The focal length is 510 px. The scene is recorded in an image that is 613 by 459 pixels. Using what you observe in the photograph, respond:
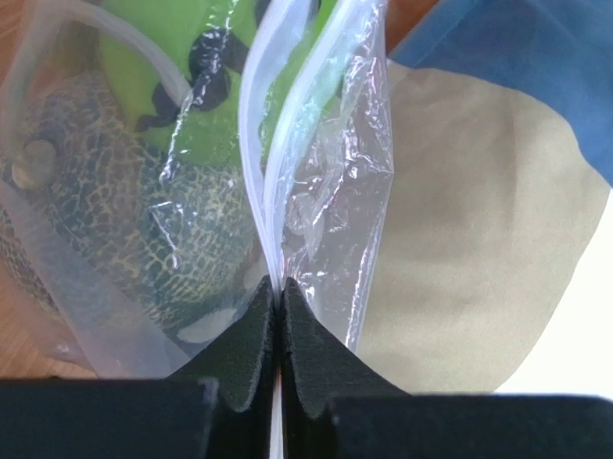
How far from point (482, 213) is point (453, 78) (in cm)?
9.8

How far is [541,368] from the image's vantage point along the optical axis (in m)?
0.29

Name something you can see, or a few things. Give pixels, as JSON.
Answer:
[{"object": "grey-green netted melon ball", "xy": [109, 211]}, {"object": "bright green ball", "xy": [161, 36]}]

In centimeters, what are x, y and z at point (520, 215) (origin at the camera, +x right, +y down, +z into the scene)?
(11.8, -0.8, 28.6)

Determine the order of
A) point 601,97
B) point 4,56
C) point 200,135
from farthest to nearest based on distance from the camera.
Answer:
1. point 601,97
2. point 4,56
3. point 200,135

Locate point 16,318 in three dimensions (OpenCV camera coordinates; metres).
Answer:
(-0.156, 0.048, 0.265)

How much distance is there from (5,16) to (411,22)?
31.7 cm

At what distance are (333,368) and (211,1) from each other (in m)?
0.10

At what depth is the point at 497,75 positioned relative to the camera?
0.32 m

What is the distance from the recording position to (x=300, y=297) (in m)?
0.13

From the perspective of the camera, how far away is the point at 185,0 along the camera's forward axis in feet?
0.45

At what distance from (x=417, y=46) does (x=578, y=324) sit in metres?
0.21

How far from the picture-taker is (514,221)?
11.17 inches

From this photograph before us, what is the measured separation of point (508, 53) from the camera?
0.33 meters

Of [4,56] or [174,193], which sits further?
[4,56]

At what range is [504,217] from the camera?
0.28 metres

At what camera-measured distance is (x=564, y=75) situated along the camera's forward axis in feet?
1.05

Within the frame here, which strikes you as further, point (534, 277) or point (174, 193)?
point (534, 277)
